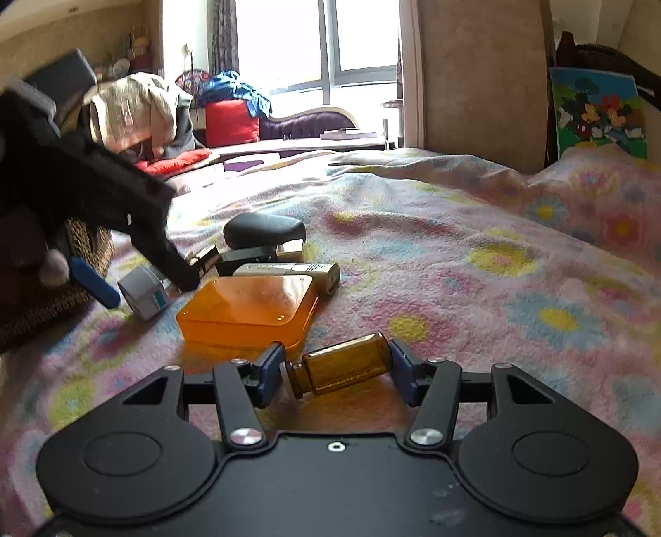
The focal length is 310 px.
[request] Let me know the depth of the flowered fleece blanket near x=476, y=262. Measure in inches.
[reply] 9.2 inches
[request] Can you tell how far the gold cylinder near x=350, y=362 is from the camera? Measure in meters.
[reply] 0.125 meters
